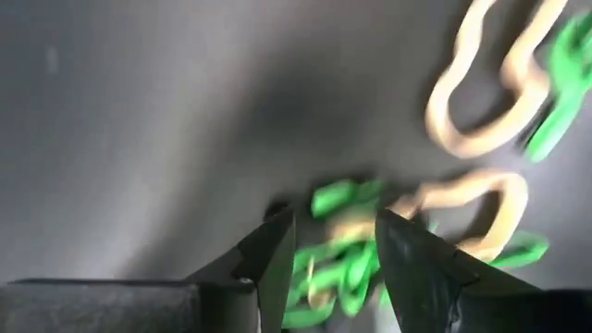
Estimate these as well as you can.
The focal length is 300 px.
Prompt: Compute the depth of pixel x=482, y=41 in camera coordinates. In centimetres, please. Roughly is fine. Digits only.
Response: 17

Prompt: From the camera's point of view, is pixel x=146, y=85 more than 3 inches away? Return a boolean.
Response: True

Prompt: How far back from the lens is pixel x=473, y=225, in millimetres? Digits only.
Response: 211

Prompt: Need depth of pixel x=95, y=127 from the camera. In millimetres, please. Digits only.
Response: 161

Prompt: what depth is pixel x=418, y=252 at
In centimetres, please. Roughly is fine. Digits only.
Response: 7

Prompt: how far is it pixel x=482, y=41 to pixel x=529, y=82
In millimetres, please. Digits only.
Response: 42

